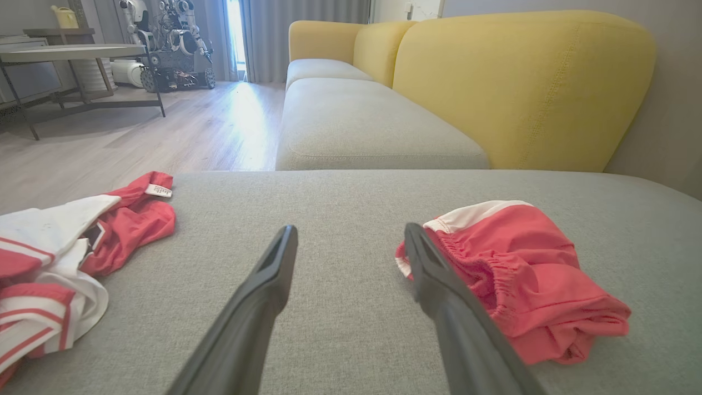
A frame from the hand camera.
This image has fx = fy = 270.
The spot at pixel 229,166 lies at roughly 132 cm from the camera.
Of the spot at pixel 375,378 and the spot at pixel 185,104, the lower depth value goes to the spot at pixel 375,378.
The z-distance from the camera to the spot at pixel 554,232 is 25 cm.
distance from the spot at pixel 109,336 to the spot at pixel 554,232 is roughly 40 cm
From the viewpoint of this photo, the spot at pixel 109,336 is 20 cm away.
